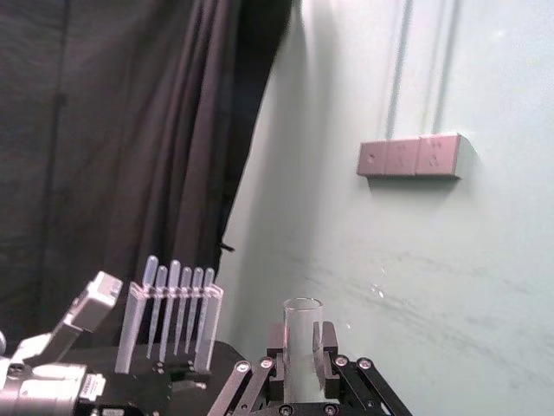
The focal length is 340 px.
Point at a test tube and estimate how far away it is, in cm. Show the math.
Location: (303, 348)
Endpoints: (284, 350), (321, 350)
Apparent span = 321 - 284 = 37 px
Actual span ~ 1.6 cm
Depth = focal length * actual span / apparent span = 340 * 1.6 / 37 = 14.7 cm
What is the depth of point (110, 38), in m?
1.11
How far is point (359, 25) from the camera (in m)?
1.03
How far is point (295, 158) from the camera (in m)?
1.21
